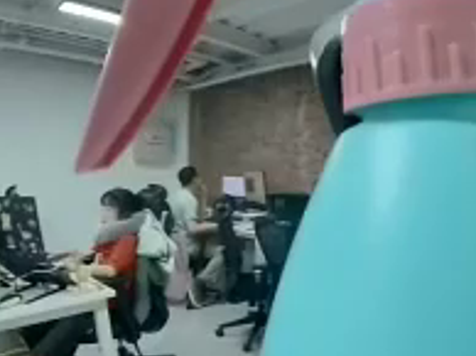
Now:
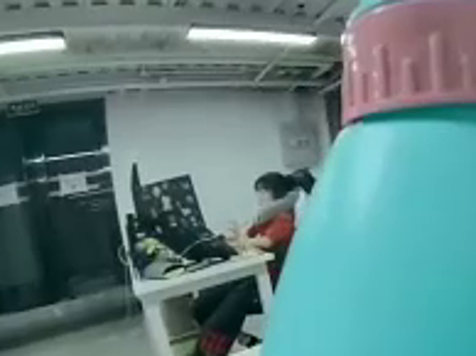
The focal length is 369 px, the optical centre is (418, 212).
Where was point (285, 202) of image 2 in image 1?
[130, 223]
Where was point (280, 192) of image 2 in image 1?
[127, 212]
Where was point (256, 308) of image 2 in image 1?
[90, 336]
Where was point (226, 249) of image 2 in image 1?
[65, 279]
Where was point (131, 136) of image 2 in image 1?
out of view
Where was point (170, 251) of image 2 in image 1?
[5, 271]
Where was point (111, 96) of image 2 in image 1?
out of view
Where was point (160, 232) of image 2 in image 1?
out of view
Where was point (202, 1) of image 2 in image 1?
out of view
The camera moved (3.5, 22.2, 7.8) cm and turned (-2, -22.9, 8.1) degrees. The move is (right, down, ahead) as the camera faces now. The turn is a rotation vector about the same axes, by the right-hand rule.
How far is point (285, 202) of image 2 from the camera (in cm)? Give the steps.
In image 1: (130, 223)
Lens distortion: too large to triangulate
Depth by eye: about 216.2 cm
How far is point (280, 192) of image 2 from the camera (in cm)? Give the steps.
In image 1: (127, 212)
Lens distortion: too large to triangulate
Depth by eye: about 219.1 cm
